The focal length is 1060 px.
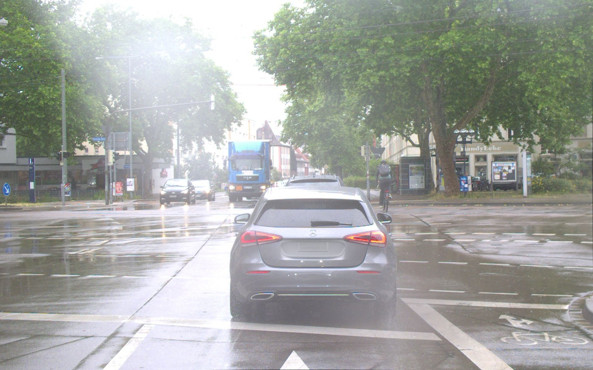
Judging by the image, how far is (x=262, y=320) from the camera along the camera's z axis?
10.4 meters

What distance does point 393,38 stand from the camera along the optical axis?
5481 centimetres

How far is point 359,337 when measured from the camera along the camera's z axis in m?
10.3

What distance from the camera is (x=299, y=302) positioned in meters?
10.5

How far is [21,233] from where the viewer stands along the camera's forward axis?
5086 centimetres

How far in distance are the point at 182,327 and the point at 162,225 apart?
3.66 feet

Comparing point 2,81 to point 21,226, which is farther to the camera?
point 2,81

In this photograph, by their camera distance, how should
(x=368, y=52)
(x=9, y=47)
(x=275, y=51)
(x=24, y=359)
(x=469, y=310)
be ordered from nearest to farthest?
(x=24, y=359) → (x=469, y=310) → (x=368, y=52) → (x=275, y=51) → (x=9, y=47)

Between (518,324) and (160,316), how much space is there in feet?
12.6

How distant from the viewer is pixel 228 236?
10507mm

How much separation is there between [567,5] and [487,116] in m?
23.7

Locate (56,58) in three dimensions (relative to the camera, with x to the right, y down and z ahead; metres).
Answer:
(-16.58, -8.54, 73.80)

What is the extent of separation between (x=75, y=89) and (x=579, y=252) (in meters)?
59.5

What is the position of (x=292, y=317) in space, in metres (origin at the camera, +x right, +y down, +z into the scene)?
(-0.03, 1.34, 10.46)

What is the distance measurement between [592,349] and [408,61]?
46.3 m

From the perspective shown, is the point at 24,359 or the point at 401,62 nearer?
the point at 24,359

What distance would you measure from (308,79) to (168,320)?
173ft

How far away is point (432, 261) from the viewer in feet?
34.3

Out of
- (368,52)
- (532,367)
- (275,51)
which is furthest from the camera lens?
(275,51)

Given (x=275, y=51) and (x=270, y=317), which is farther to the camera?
(x=275, y=51)

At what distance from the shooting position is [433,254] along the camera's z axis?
10.4 meters

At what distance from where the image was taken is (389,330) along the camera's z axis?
10477 millimetres

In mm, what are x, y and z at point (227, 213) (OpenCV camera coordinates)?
(-668, 321, 10501)
